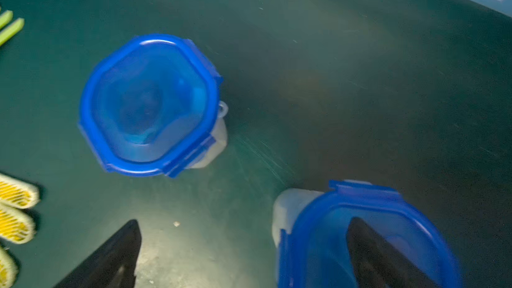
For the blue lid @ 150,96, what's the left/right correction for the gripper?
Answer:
Maybe 6.0 centimetres left.
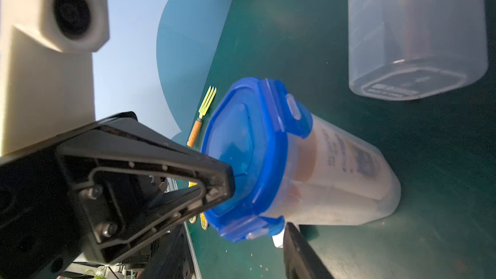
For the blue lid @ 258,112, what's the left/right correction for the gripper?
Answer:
Maybe 1.4 centimetres right.
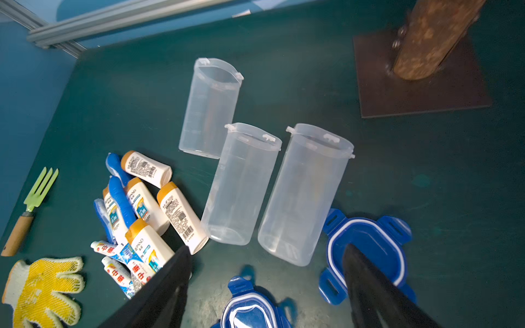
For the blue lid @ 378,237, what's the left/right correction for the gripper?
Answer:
Maybe 14.1 centimetres right.
